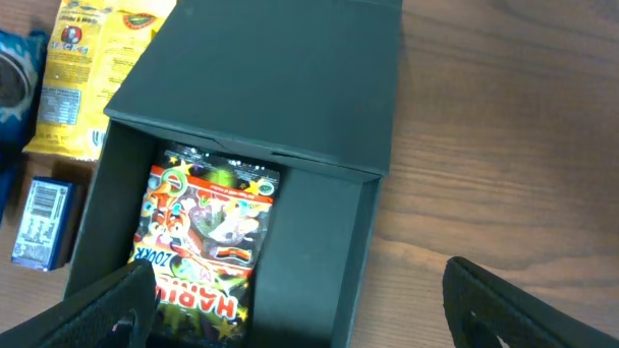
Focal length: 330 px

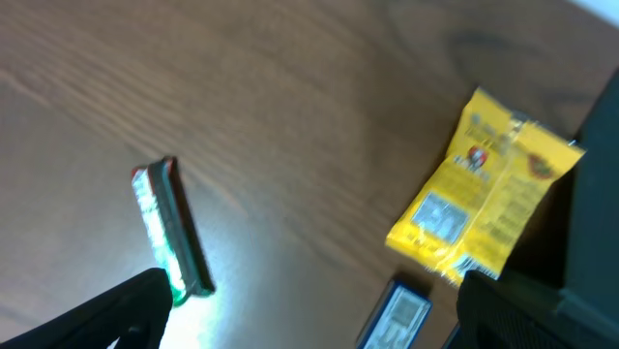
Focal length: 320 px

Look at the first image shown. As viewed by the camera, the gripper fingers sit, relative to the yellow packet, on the right.
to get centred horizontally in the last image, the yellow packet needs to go left.
